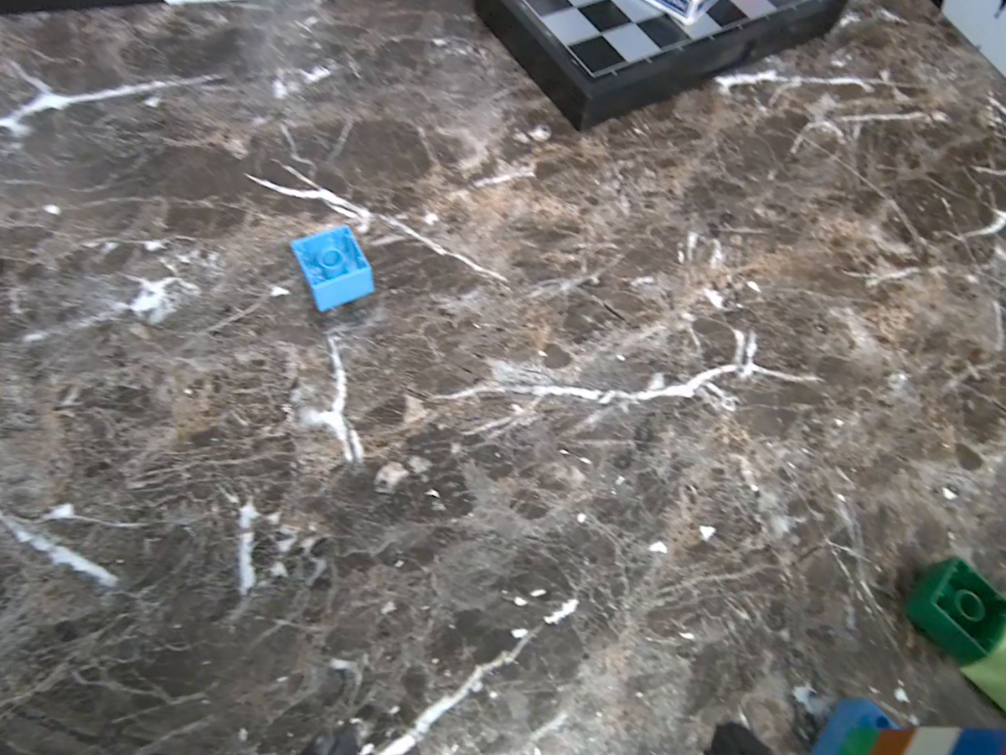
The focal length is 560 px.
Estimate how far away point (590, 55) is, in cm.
39.4
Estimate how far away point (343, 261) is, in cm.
30.6
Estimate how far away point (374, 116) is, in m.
0.383
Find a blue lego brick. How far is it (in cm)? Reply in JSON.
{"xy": [332, 261], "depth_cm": 30.9}
